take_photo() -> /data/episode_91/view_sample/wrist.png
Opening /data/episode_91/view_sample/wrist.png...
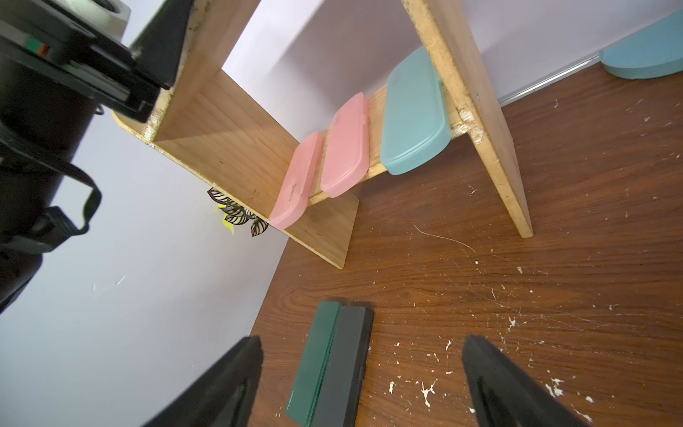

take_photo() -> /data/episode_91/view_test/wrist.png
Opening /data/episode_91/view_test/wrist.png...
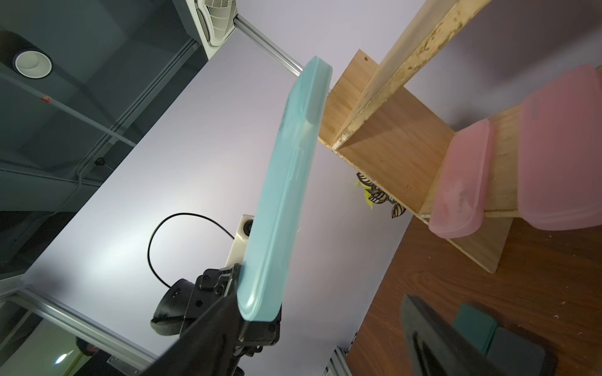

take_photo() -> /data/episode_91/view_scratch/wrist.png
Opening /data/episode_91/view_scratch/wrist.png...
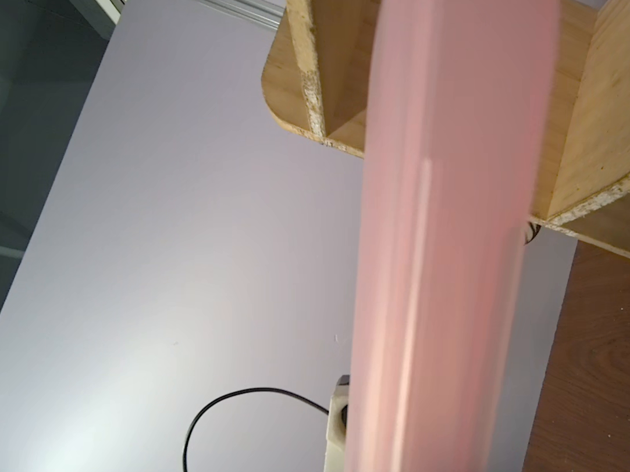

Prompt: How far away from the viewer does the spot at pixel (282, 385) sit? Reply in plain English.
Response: Looking through the camera, the spot at pixel (282, 385) is about 692 millimetres away.

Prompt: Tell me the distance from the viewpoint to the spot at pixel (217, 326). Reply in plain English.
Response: The spot at pixel (217, 326) has a depth from the camera of 722 millimetres.

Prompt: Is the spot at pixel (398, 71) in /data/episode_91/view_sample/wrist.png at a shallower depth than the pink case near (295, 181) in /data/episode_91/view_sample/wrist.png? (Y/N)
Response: Y

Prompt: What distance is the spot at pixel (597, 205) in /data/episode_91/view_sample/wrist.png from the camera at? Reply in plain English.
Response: The distance between the lens and the spot at pixel (597, 205) in /data/episode_91/view_sample/wrist.png is 303 millimetres.

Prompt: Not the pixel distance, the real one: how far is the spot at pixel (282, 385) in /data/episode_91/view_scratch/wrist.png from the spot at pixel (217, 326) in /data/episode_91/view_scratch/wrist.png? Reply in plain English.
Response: The real-world distance between the spot at pixel (282, 385) in /data/episode_91/view_scratch/wrist.png and the spot at pixel (217, 326) in /data/episode_91/view_scratch/wrist.png is approximately 151 millimetres.

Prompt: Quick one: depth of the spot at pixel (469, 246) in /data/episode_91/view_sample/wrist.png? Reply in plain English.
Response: The spot at pixel (469, 246) in /data/episode_91/view_sample/wrist.png lies at roughly 393 millimetres from the camera.

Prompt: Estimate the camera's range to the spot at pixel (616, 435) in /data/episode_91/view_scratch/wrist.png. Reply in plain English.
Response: The spot at pixel (616, 435) in /data/episode_91/view_scratch/wrist.png sits 405 millimetres from the camera.

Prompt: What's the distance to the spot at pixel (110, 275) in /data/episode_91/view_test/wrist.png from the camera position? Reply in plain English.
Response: In camera coordinates, the spot at pixel (110, 275) in /data/episode_91/view_test/wrist.png has a depth of 634 millimetres.

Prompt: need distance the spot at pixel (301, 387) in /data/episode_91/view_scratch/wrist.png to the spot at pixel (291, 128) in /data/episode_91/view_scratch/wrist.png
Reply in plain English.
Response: The distance of the spot at pixel (301, 387) in /data/episode_91/view_scratch/wrist.png from the spot at pixel (291, 128) in /data/episode_91/view_scratch/wrist.png is about 481 millimetres.

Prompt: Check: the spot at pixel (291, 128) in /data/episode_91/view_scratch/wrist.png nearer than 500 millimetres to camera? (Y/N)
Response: Y

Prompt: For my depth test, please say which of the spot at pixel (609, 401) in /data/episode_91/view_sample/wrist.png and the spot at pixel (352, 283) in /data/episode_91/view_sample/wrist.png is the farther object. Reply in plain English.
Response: Seen from the camera, of the spot at pixel (609, 401) in /data/episode_91/view_sample/wrist.png and the spot at pixel (352, 283) in /data/episode_91/view_sample/wrist.png the further one is the spot at pixel (352, 283) in /data/episode_91/view_sample/wrist.png.

